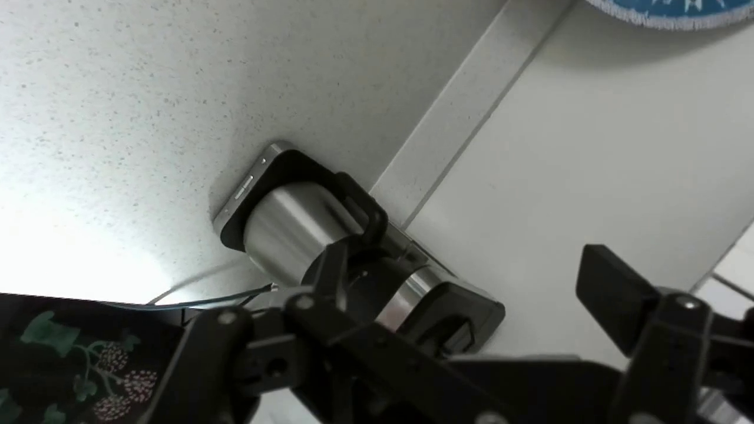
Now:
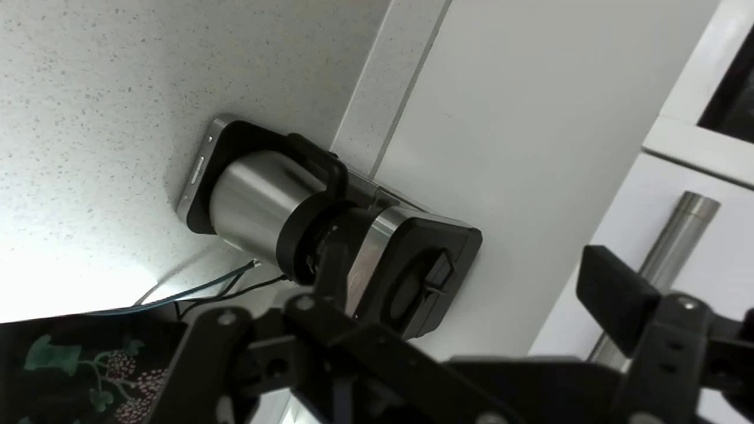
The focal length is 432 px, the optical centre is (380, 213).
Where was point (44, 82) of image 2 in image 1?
[132, 80]
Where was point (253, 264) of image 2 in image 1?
[270, 288]
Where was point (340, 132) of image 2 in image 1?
[382, 179]
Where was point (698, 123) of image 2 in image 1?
out of view
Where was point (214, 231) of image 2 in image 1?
[244, 248]
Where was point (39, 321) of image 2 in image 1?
[50, 299]
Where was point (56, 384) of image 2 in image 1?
[45, 363]
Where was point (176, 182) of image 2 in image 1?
[220, 194]
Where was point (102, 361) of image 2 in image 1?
[95, 350]
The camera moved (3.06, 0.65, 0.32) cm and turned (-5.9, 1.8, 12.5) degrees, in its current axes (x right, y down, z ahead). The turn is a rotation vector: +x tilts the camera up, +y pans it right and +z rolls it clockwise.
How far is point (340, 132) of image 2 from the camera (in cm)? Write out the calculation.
Same point in image 1: (382, 179)
Lens distortion: small
Corrected for the turn = (382, 179) rotated by (5.9, -1.8, -12.5) degrees = (356, 136)
Shift in x = 356 - 340 = 16 px
Pixels from centre = 356 - 380 = -24 px
Depth = (focal length × move right - pixels from centre × move ahead) / shift = (432 × 3.06 - (-24) × 0.32) / 16 = (1321.92 - (-7.68)) / 16 = 1329.6 / 16 = 83.1 cm
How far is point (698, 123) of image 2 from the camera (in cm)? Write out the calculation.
Same point in image 1: out of view, so can't triangulate
Depth by eye ≈ 23.7 cm
